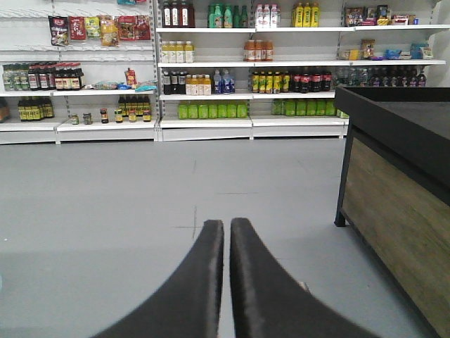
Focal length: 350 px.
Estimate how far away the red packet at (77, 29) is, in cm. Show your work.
Actual size ≈ 19.9 cm
Opposite edges: (77, 17), (77, 39)
Apparent size = 39 - 17 = 22 px
Depth = focal length * actual size / apparent size = 350 * 19.9 / 22 = 316.6 cm
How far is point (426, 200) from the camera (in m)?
1.145
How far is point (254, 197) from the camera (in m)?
2.260
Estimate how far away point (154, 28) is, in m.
3.325
